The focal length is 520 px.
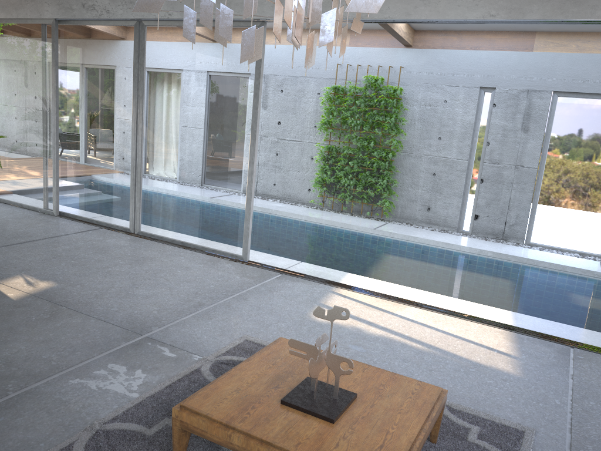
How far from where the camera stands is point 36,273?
517 centimetres

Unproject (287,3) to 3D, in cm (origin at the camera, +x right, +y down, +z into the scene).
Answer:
(-3, -61, 142)

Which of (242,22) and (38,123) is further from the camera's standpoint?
(38,123)

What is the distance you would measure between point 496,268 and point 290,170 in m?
4.67

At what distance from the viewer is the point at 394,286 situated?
5.85 meters

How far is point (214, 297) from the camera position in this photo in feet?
16.4

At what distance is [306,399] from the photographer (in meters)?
2.65

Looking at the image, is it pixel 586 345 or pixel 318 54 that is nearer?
pixel 586 345

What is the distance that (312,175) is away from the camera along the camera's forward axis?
10278 mm

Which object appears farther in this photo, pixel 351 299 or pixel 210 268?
pixel 210 268

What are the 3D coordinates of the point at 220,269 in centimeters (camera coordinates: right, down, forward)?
(-90, 49, 587)

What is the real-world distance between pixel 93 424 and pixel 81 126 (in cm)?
539

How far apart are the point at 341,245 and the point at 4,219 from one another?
4.73 metres

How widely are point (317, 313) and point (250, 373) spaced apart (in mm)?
578

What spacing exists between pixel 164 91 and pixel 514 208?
583 centimetres

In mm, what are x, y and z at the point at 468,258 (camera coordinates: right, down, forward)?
(2466, 488, 7660)

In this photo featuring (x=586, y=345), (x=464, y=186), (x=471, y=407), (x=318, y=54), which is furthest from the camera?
(x=318, y=54)

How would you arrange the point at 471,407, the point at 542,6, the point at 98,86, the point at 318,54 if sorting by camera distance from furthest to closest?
the point at 318,54, the point at 98,86, the point at 542,6, the point at 471,407

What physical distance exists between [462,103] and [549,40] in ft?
5.12

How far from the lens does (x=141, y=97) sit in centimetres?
665

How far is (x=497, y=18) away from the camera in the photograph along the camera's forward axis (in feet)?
14.7

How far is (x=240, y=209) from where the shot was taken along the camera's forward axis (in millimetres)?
6186

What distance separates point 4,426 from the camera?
2805 millimetres
